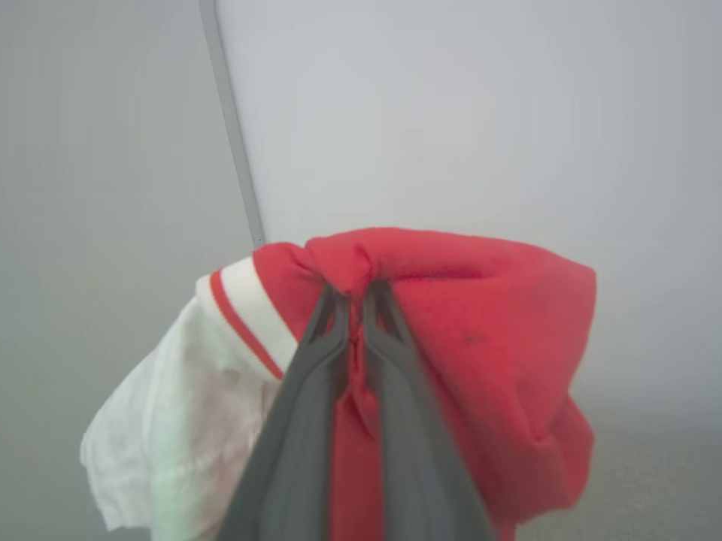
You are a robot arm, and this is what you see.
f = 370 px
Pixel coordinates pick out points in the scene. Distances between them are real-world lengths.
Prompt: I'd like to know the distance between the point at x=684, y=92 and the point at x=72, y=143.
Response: 710 millimeters

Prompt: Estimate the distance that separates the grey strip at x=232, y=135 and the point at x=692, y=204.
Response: 669 millimeters

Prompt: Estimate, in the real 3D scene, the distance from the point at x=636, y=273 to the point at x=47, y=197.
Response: 731 millimeters

